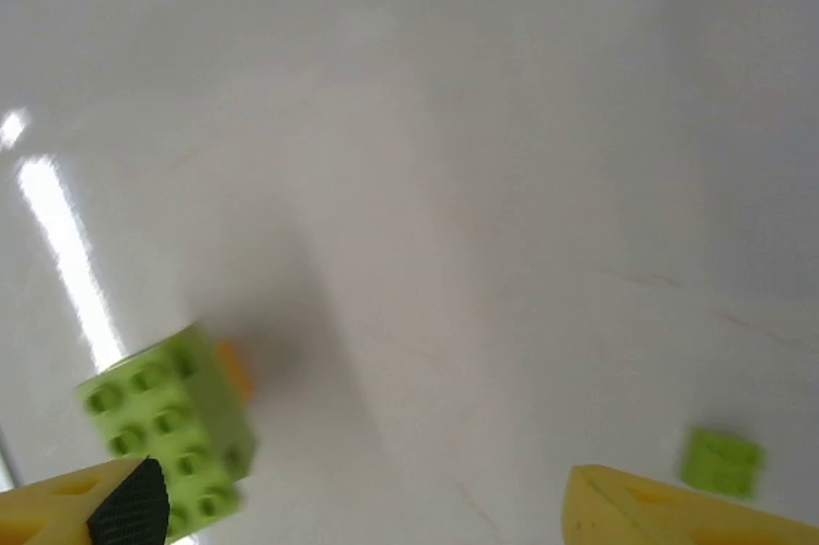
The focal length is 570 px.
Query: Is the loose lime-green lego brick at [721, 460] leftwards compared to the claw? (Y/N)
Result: N.
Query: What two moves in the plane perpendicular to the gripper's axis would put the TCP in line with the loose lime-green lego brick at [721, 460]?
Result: Right by 193 mm / down by 147 mm.
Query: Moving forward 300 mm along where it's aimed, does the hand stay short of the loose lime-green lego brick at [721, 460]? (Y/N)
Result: N.
